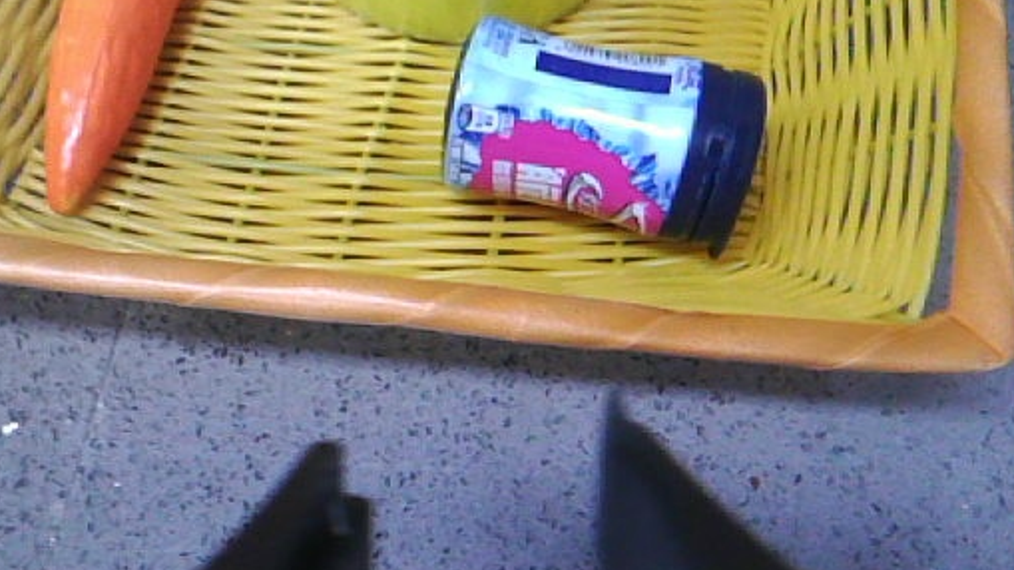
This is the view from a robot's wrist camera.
### What's the dark cap at pixel (718,158)'s width?
0.017m

### Measure the straight-line distance from the dark cap at pixel (718,158) to the yellow woven plastic basket at pixel (865,84).
0.058m

### Actual length of the dark cap at pixel (718,158), please.
0.044m

### distance from camera to the yellow woven plastic basket at pixel (865,84)?
0.269m

